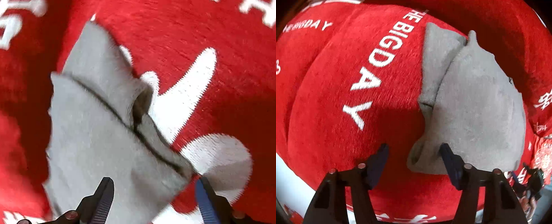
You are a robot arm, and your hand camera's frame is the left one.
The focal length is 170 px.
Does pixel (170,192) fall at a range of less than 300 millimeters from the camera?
Yes.

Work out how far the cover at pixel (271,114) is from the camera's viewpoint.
95 millimeters.

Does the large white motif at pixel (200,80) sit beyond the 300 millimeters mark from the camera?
No.

